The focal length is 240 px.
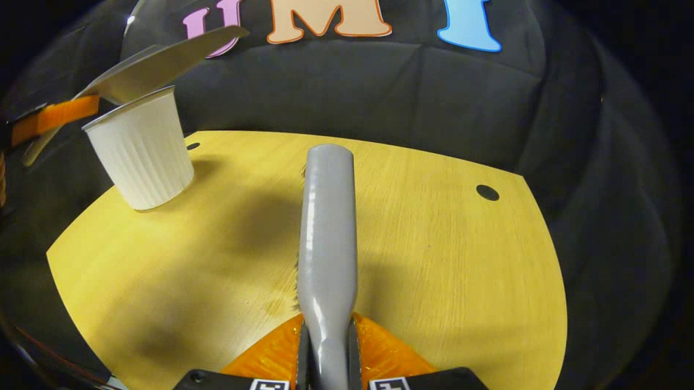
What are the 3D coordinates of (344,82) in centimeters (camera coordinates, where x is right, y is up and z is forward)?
(0.1, 31.0, 52.7)

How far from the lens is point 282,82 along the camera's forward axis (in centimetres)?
56.2

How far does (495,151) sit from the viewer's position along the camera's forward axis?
1.618ft

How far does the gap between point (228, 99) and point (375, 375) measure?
2.614 ft

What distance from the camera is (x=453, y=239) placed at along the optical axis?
1.005 ft

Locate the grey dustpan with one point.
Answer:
(159, 71)

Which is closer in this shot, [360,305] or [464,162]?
[360,305]

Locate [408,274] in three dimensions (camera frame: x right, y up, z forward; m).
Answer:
(0.073, -0.101, 0.260)

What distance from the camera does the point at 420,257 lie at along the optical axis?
0.923ft

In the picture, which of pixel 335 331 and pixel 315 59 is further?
pixel 315 59

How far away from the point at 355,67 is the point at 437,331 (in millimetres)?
579

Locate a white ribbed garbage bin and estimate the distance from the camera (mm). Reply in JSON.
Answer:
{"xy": [140, 152], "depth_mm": 301}

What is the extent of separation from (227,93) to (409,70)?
0.517m

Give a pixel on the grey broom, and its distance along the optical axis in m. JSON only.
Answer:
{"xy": [327, 244], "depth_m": 0.131}

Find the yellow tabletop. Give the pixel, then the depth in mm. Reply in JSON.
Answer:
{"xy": [446, 281], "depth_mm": 251}

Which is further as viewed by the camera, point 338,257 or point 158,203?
point 158,203

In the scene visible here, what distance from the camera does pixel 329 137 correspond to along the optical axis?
1.991ft

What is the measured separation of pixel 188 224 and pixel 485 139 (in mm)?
630

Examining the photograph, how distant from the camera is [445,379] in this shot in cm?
5.6

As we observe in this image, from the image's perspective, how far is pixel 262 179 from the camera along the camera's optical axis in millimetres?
430

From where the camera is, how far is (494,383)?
0.136 meters
